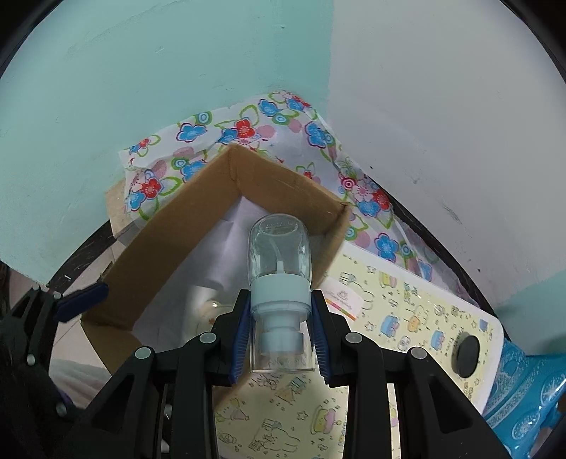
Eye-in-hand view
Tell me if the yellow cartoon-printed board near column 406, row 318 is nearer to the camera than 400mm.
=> yes
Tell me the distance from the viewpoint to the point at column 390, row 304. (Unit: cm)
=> 28.1cm
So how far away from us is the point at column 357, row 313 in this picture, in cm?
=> 27.9cm
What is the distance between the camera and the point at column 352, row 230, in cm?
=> 51.8cm
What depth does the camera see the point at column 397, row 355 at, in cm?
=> 6.6cm
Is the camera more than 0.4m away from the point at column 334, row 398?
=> no
